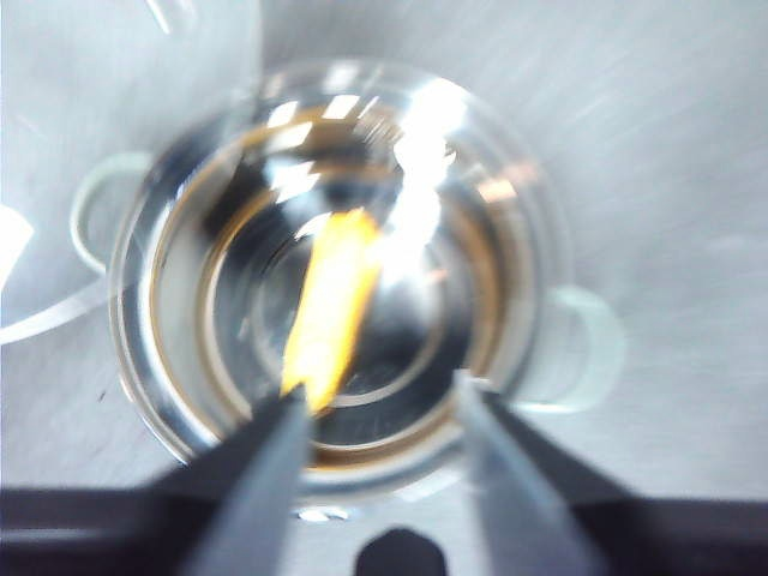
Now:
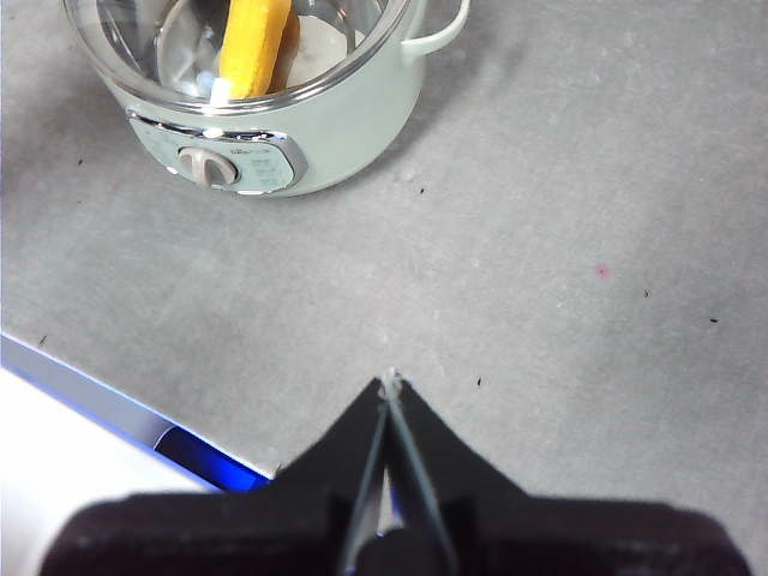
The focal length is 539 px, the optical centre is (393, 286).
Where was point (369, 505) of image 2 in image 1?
on the gripper
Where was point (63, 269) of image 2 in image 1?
hidden
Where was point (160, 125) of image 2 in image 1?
hidden
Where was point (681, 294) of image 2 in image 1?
out of view
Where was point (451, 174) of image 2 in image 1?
hidden
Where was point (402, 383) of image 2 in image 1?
on the gripper
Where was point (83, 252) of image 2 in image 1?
hidden
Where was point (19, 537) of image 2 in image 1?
out of view
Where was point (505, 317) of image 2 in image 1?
out of view
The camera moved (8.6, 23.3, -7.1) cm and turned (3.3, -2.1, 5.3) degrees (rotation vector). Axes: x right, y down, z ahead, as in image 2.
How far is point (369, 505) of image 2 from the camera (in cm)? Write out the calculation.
Same point in image 1: it moves with the camera, so can't triangulate
Depth ≈ 9.2 cm
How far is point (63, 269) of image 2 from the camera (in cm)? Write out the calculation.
Same point in image 1: hidden, so can't triangulate
Depth ≈ 45.1 cm
